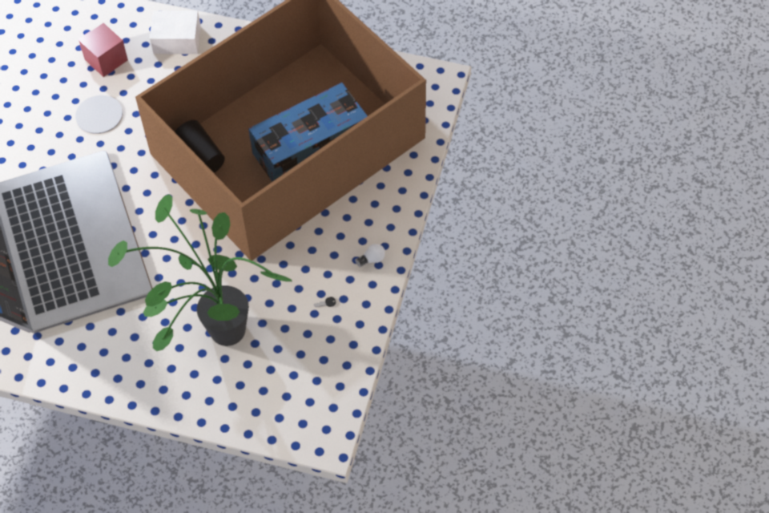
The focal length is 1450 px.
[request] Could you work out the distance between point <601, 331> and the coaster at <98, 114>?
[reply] roughly 119 centimetres
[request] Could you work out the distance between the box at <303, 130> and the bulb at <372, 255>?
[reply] roughly 26 centimetres
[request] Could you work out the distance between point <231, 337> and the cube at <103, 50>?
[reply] roughly 65 centimetres
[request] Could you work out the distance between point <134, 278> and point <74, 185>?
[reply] roughly 23 centimetres
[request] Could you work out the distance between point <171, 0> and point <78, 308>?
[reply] roughly 142 centimetres
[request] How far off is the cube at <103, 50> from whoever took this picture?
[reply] 267 centimetres or so.
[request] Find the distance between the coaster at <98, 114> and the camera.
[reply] Roughly 266 centimetres.
